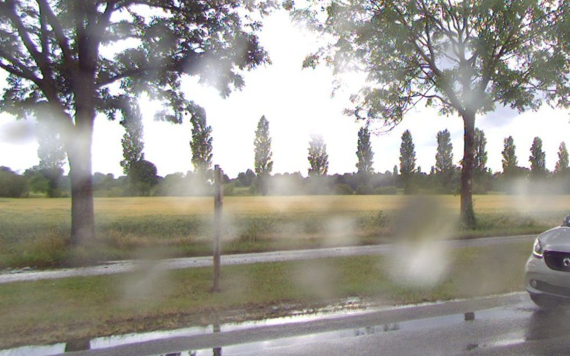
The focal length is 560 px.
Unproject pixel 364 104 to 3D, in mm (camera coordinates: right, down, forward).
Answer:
(3490, -3026, 23875)

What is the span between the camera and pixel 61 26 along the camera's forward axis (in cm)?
1461

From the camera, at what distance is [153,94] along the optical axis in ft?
61.5

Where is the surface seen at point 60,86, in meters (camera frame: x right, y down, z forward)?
(-5.65, -2.24, 14.76)

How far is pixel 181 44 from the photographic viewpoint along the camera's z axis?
15726 millimetres

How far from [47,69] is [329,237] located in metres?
8.62

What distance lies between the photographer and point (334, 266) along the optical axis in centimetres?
1042

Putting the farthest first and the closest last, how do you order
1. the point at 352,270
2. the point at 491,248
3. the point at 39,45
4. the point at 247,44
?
the point at 247,44 → the point at 39,45 → the point at 491,248 → the point at 352,270

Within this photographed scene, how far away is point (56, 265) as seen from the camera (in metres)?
11.5

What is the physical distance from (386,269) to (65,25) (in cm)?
1012

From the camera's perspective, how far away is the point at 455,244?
541 inches

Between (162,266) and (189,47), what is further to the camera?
(189,47)

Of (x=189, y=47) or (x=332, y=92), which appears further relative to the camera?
(x=332, y=92)

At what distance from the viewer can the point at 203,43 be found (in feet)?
54.6

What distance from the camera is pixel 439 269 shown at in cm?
996

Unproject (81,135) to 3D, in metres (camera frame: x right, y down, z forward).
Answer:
(-4.92, -1.00, 14.12)

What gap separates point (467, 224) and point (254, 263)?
12.0 meters

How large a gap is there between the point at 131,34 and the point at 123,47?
73.5 inches

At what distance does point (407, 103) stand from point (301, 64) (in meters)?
4.06

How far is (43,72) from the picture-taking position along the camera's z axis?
1400 cm

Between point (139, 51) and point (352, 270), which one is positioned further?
point (139, 51)

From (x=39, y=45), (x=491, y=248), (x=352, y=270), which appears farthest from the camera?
(x=39, y=45)

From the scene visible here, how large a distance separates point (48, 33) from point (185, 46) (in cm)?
360
